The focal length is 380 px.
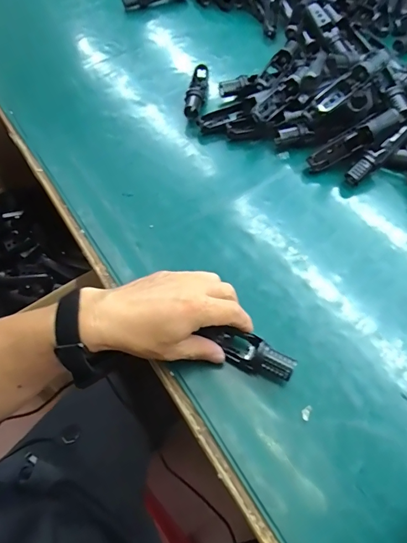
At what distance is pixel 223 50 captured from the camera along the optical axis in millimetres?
670

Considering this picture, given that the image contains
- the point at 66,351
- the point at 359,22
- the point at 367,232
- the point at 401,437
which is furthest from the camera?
the point at 359,22

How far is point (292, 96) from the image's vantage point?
21.86 inches

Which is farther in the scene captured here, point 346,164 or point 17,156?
point 17,156

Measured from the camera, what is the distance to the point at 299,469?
0.343 m

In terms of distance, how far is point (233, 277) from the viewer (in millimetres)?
442

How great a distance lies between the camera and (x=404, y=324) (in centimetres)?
41.0

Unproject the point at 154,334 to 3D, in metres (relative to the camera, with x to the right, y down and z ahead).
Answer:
(-0.042, 0.054, 0.325)

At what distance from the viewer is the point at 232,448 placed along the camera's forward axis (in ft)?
1.147

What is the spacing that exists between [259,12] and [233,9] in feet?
0.171

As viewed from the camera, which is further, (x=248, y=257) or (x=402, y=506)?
(x=248, y=257)

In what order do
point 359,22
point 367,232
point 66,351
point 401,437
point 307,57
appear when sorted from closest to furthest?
point 66,351
point 401,437
point 367,232
point 307,57
point 359,22

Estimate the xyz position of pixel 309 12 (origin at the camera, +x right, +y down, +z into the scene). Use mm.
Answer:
(181, -441, 647)

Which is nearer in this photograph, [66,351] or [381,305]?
[66,351]

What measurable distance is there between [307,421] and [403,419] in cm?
9.2

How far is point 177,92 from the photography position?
611mm

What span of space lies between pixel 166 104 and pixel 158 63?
0.143 m

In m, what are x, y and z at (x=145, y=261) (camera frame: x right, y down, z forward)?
(-0.071, -0.012, 0.462)

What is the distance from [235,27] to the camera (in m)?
0.730

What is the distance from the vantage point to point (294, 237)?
1.552ft

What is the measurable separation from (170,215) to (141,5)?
518mm

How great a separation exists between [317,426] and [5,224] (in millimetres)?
692

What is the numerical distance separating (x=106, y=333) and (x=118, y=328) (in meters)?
0.011
